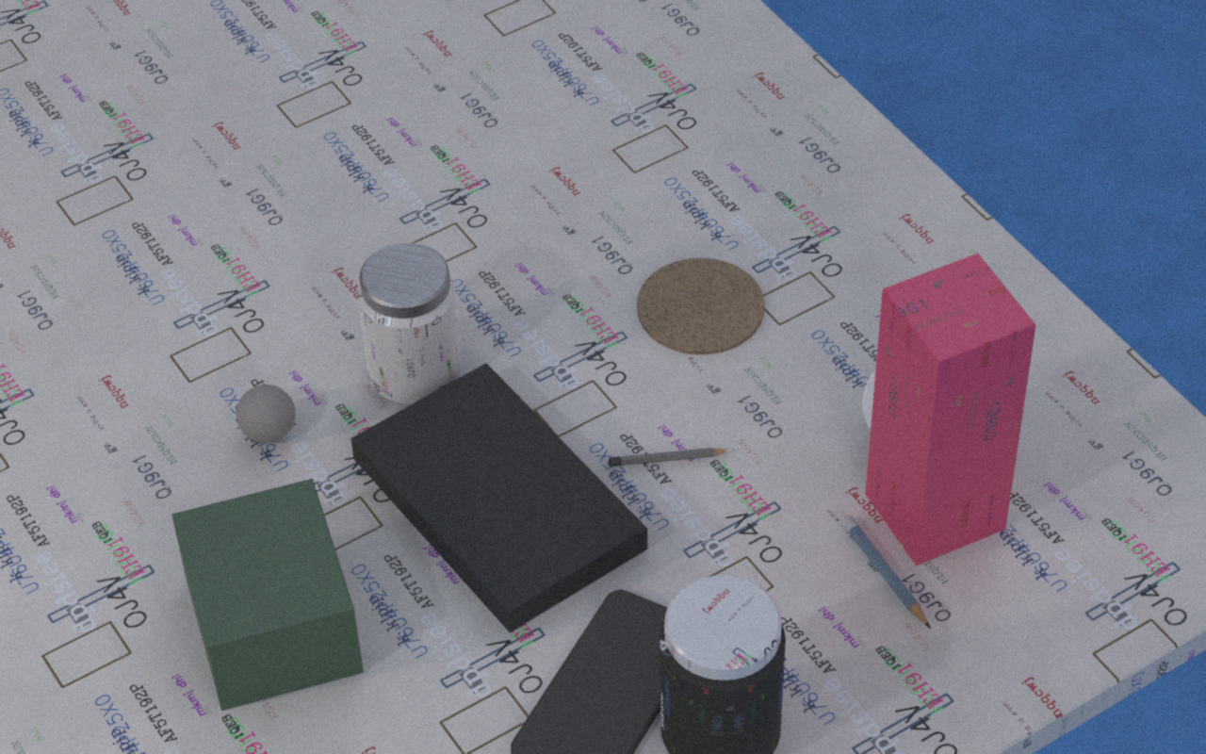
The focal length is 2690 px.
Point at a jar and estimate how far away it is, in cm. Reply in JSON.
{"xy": [409, 321], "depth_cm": 191.1}
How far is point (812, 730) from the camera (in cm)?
178.3
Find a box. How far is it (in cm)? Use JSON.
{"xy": [499, 496], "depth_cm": 188.9}
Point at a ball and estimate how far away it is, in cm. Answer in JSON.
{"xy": [266, 414], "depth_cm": 192.7}
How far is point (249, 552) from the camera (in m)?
1.798
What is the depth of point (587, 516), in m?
1.875
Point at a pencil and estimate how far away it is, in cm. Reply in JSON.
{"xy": [884, 568], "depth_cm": 186.0}
